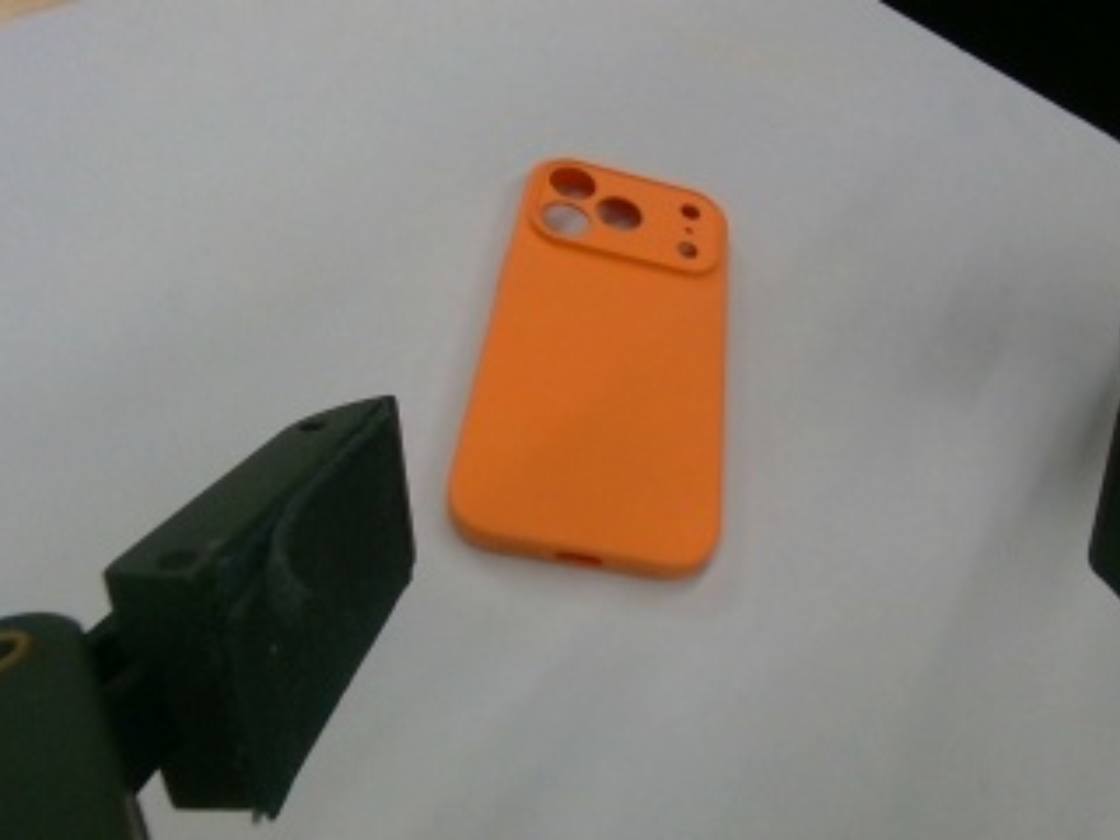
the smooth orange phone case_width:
0.074 m
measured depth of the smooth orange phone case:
0.212 m
